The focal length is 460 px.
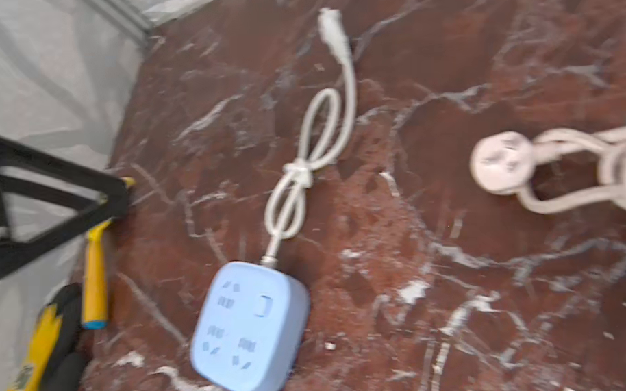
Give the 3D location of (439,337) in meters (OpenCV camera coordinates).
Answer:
(0.086, 0.092, 0.301)

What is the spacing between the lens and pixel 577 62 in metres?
0.324

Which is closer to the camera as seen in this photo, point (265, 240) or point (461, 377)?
point (461, 377)

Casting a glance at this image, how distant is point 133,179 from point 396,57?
0.404 metres

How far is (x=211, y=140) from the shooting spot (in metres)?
0.572

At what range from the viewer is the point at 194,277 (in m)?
0.490

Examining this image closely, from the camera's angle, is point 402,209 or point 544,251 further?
point 402,209

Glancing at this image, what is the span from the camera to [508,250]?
0.298 meters

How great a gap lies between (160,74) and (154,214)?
0.233 metres

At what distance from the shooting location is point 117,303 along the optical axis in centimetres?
56.5

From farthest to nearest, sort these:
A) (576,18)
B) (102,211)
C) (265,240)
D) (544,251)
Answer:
(265,240), (576,18), (544,251), (102,211)

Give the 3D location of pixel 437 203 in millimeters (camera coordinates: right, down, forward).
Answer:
(93, 8, 346)

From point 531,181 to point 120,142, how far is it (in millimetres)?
604

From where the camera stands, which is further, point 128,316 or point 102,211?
point 128,316

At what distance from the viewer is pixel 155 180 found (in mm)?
621

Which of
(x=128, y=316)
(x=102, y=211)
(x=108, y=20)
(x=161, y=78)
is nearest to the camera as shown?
(x=102, y=211)

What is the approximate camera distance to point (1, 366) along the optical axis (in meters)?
0.668

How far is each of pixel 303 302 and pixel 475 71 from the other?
0.713 feet

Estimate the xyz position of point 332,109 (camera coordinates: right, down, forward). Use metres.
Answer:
(0.019, -0.068, 0.436)

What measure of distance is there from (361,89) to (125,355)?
0.372 meters

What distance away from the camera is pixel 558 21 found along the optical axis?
347 mm

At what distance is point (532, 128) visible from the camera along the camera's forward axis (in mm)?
323

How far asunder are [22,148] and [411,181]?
0.255 meters
